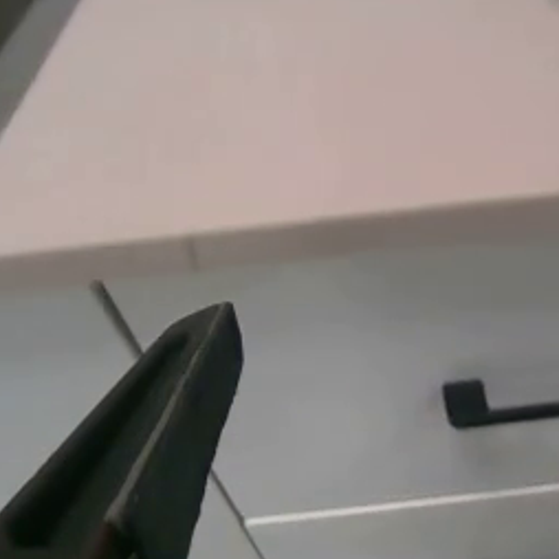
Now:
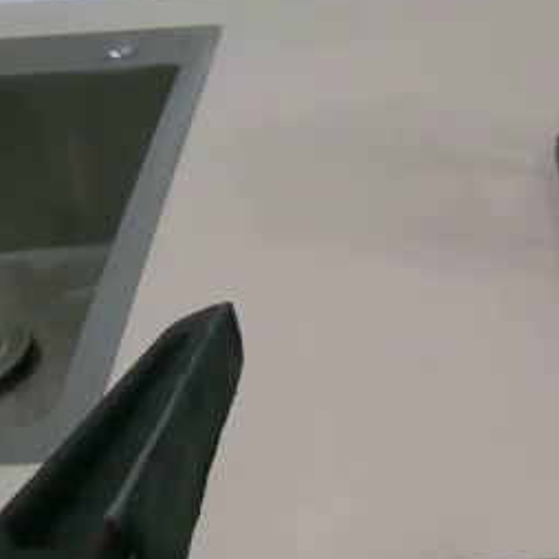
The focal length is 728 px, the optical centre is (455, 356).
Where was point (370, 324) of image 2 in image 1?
[323, 25]
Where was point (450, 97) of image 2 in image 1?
out of view
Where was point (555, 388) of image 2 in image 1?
[533, 59]
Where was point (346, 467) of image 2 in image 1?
[290, 128]
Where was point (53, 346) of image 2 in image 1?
hidden
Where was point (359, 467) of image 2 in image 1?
[306, 127]
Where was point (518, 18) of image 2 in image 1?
out of view
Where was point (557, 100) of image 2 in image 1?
out of view
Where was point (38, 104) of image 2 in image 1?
out of view
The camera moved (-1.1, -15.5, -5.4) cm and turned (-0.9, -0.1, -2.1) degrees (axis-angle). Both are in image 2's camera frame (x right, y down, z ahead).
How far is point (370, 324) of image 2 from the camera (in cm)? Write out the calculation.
Match in image 1: (323, 25)
Lens distortion: small
With the camera's turn undone = (323, 25) rotated by (0.9, 0.1, 2.1) degrees = (336, 7)
Shift in y = 7 - 324 = -317 px
Pixels from centre = 7 - 356 = -349 px
Depth = (focal length * move down - pixels from centre * move ahead) / shift = (728 * (-15.5) - (-349) * (-5.4)) / (-317) = (-11284 - 1884.6) / (-317) = -13168.6 / (-317) = 41.5 cm
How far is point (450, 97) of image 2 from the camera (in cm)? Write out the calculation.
Match in image 1: out of view, so can't triangulate
Estimated depth: about 57.4 cm
